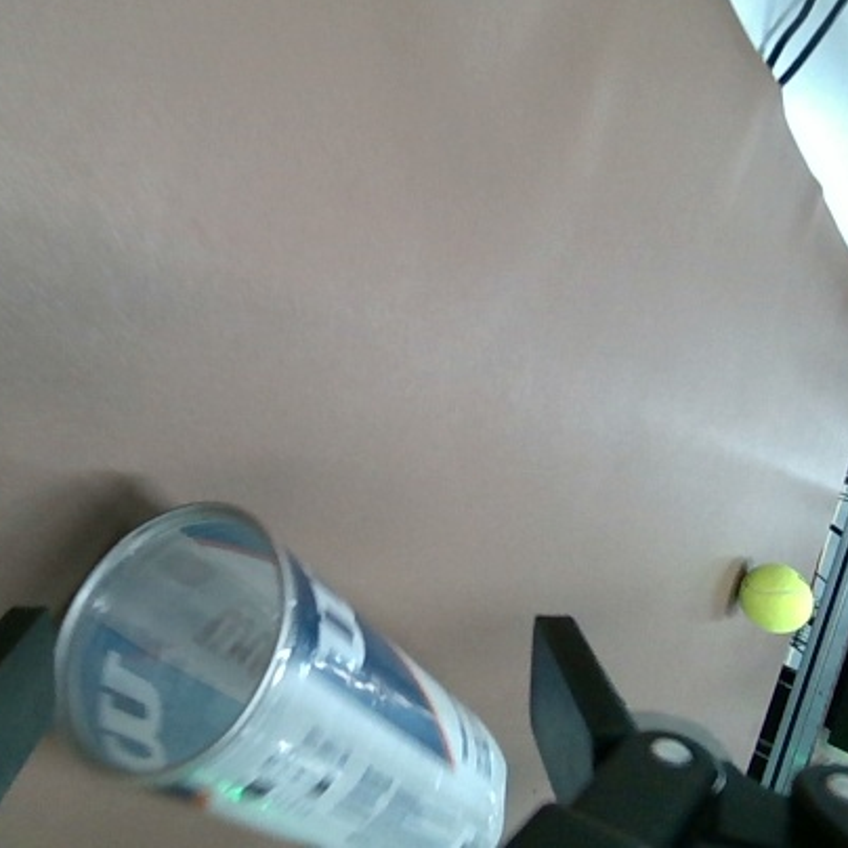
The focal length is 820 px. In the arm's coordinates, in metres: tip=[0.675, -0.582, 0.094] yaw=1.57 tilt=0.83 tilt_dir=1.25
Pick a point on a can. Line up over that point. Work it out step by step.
Can: pixel (276, 691)
Spot straight below the gripper: (58, 503)
Gap right in the image ≈ 0.008 m
Gap up in the image ≈ -0.022 m
Image right, in the arm's axes = (cos(yaw), sin(yaw)) = (cos(1.57), sin(1.57)) = (0.001, 1.000)
Image up, in the arm's axes = (-sin(yaw), cos(yaw)) = (-1.000, 0.001)
Move = gap right × image right + gap up × image up = 0.008 × (0.001, 1.000) + (-0.022) × (-1.000, 0.001) = (0.022, 0.008) m
Goal = tip + move = (0.675, -0.582) + (0.022, 0.008) = (0.697, -0.574) m
Distance to move = √(0.022² + 0.008²) = 0.023 m
Lined up to begin with (within 0.02 m)? 0.023 ≥ 0.02, so no
